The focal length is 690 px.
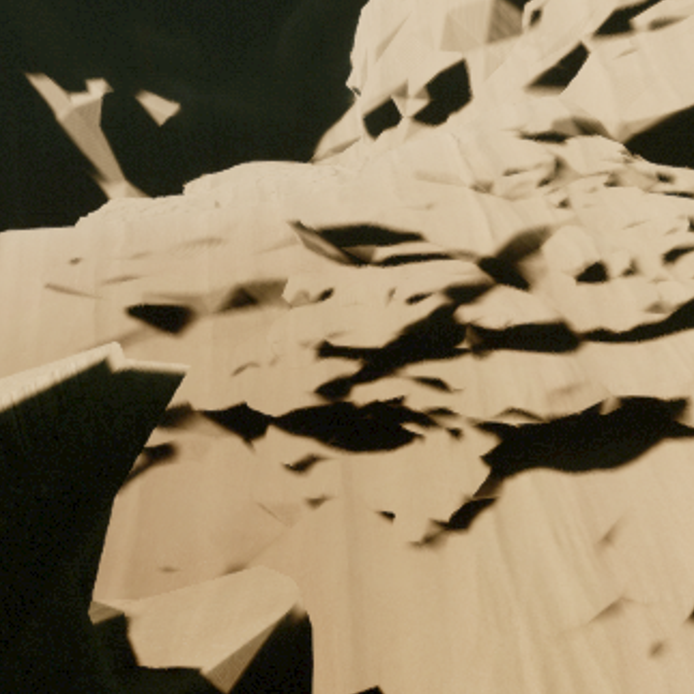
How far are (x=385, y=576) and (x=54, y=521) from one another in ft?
25.5

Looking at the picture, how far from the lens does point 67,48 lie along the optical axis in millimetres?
19916

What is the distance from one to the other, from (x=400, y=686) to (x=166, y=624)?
3.65 metres

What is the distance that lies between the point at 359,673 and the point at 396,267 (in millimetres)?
5475

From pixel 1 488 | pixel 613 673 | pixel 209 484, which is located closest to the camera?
pixel 1 488

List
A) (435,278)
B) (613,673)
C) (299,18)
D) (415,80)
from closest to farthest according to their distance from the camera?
(613,673) < (435,278) < (415,80) < (299,18)

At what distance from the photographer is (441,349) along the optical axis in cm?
998

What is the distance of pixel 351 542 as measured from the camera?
32.0ft

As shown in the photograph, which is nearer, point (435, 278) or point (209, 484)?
point (435, 278)

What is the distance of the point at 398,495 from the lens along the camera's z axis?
32.1 feet

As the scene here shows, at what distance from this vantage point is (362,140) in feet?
63.2

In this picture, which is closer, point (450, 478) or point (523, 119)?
point (450, 478)

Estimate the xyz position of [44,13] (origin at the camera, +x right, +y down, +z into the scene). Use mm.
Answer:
(-9036, -10042, 20061)

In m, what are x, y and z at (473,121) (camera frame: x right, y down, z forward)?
(2.68, -4.76, 13.72)

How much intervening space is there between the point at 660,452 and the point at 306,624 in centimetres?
577

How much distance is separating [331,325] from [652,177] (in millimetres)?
6704

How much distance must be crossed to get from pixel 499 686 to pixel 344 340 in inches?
185

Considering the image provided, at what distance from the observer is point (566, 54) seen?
13405mm

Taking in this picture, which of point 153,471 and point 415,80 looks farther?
point 415,80

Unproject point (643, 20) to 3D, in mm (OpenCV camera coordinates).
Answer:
(5945, -6535, 12555)

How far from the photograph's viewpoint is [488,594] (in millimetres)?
8549

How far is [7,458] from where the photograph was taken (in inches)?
67.0

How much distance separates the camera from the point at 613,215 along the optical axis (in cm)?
1118
